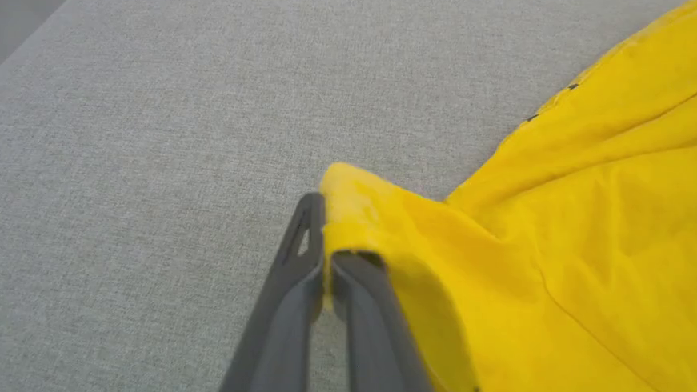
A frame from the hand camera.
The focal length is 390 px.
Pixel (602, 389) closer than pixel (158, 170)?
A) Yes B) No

A

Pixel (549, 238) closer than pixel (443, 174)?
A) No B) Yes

B

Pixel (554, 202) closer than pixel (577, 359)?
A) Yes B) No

B

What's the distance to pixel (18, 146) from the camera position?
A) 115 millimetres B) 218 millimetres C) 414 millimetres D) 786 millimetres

B

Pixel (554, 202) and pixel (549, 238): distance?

19 millimetres

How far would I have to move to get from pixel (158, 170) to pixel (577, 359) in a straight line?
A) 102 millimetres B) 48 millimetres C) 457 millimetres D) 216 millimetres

D

